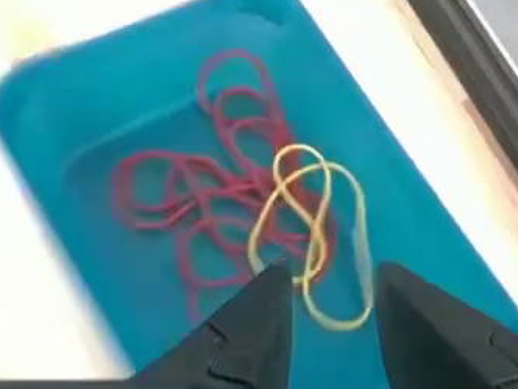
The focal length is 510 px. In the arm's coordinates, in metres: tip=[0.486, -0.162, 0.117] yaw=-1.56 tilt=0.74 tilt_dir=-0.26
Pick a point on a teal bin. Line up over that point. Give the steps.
Teal bin: pixel (92, 103)
Where the gripper would land: (241, 330)
Error right in the image ≈ -0.070 m
Error up in the image ≈ 0.086 m
Image right, in the arm's axes = (cos(yaw), sin(yaw)) = (cos(-1.56), sin(-1.56)) = (0.011, -1.000)
Image up, in the arm's axes = (-sin(yaw), cos(yaw)) = (1.000, 0.011)
Move = error right × image right + error up × image up = -0.070 × (0.011, -1.000) + 0.086 × (1.000, 0.011) = (0.085, 0.071) m
Target = tip + move = (0.486, -0.162) + (0.085, 0.071) = (0.571, -0.091) m
Length of the move = √(0.085² + 0.071²) = 0.111 m
Lined up before the move (within 0.02 m)? 0.111 ≥ 0.02, so no
